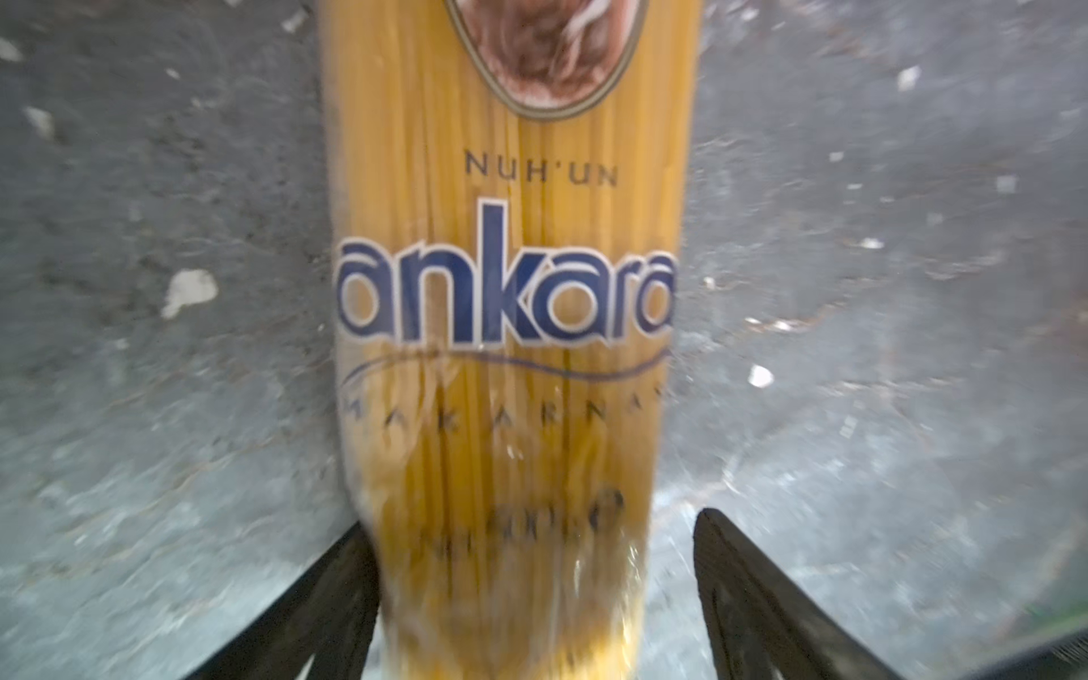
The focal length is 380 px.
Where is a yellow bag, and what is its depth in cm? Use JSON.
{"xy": [511, 111], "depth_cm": 6.6}
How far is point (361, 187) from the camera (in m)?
0.067
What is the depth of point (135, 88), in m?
0.079
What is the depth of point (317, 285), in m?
0.093
